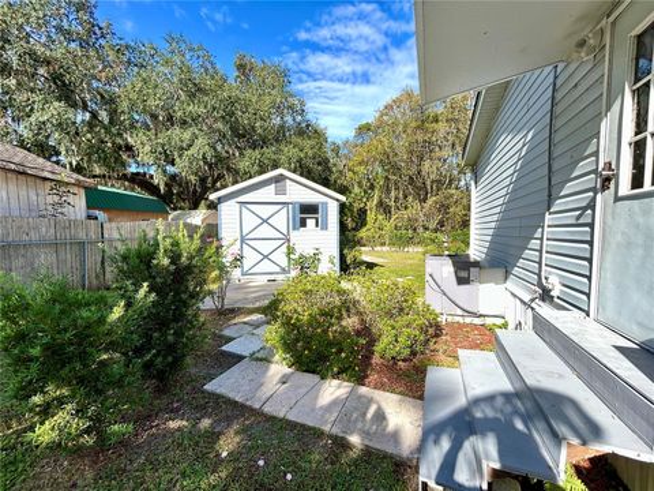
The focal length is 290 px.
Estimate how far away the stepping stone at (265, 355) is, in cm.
350.2
